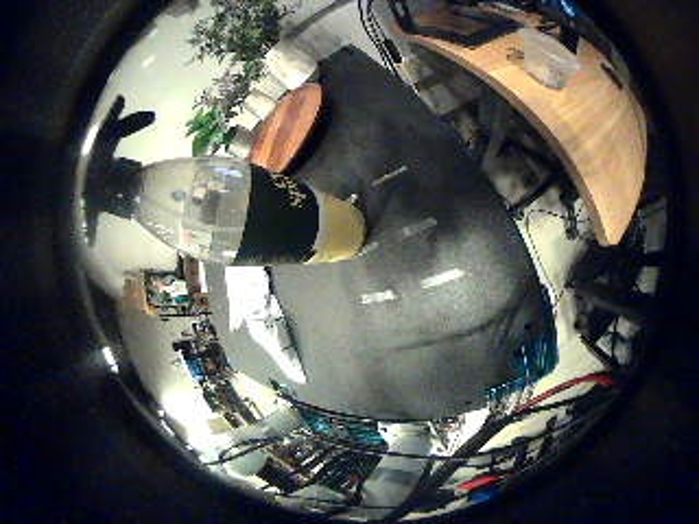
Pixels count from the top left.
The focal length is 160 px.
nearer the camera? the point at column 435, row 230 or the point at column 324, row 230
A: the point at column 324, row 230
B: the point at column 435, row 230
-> A
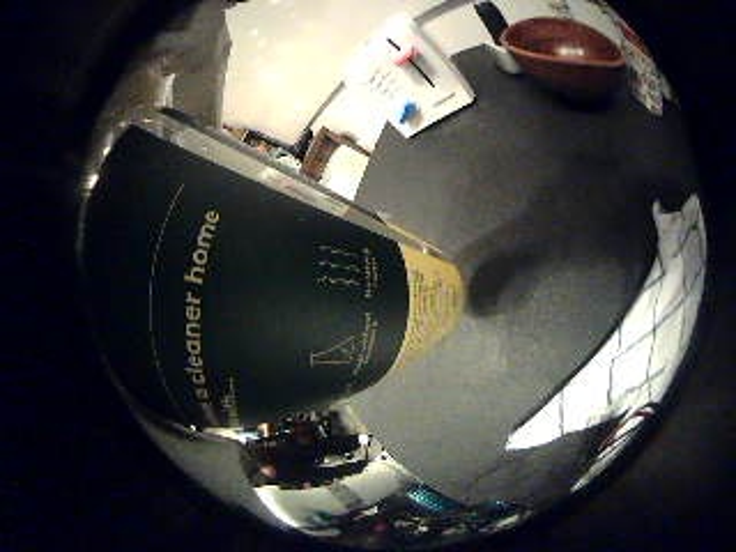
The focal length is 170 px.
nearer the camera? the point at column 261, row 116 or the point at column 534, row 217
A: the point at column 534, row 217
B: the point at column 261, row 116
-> A
